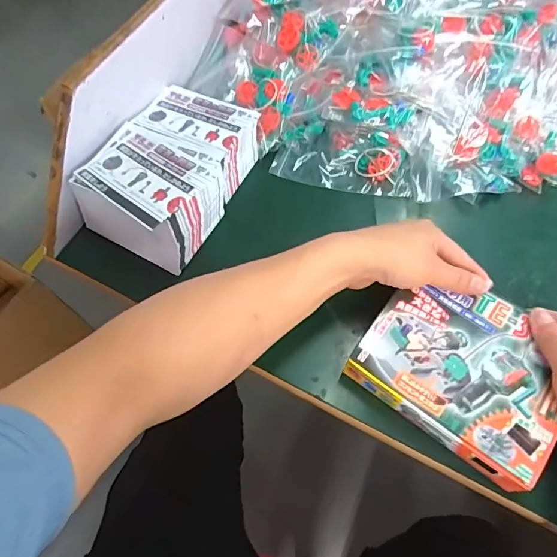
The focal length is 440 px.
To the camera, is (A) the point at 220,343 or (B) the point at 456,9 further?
(B) the point at 456,9

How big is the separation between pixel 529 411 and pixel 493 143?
0.30 meters

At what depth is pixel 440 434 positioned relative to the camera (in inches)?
14.38

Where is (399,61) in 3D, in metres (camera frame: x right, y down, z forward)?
(0.147, -0.264, 0.536)

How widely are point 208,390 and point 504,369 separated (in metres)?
0.25

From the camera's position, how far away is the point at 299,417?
3.792 feet

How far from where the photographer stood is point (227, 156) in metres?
0.47

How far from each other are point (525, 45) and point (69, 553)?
2.763 ft

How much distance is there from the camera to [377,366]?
38.1cm

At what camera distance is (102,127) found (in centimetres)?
47.0

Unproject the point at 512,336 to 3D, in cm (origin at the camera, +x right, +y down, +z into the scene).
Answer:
(20.9, 5.2, 39.4)

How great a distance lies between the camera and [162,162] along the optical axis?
44.7cm

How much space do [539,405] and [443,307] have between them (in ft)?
0.36

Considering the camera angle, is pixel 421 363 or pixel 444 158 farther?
pixel 444 158

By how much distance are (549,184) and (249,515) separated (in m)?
1.00

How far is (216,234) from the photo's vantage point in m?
0.50

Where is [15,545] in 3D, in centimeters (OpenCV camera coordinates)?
(-12.2, 12.4, 20.5)

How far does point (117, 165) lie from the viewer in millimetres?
450

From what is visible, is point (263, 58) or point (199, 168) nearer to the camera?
point (199, 168)

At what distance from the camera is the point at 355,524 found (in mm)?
1057

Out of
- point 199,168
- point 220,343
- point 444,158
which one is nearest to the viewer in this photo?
point 220,343

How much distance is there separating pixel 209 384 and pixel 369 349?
144 mm

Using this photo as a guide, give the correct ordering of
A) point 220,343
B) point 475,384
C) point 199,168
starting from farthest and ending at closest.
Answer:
point 199,168, point 475,384, point 220,343
